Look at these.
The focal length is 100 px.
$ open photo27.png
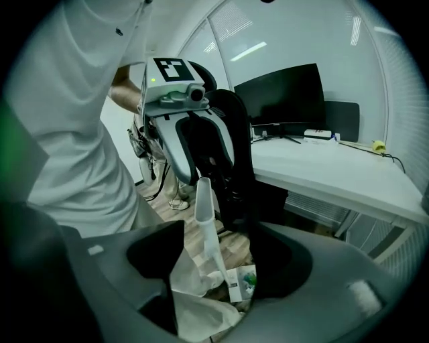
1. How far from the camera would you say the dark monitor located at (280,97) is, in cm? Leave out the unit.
47.8
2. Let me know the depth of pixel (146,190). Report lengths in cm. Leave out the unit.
203.0
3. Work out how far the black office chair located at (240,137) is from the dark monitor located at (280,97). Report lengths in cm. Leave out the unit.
55.9
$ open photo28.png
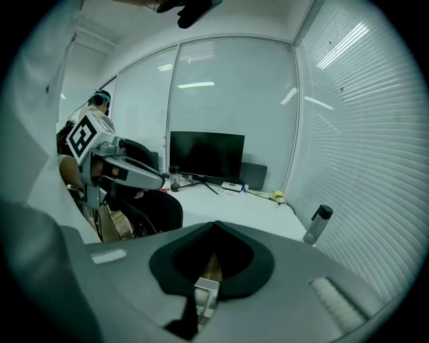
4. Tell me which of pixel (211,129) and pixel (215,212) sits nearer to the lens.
pixel (215,212)
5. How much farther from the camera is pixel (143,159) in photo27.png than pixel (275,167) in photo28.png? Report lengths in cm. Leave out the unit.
18.7
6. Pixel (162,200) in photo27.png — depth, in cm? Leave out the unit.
161.5
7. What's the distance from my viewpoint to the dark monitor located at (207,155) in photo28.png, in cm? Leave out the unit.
77.8
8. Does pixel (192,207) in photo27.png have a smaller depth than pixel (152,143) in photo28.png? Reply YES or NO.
NO.
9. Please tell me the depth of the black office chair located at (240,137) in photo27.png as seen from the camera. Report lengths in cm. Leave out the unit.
25.2
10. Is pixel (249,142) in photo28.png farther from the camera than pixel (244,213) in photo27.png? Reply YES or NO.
YES.
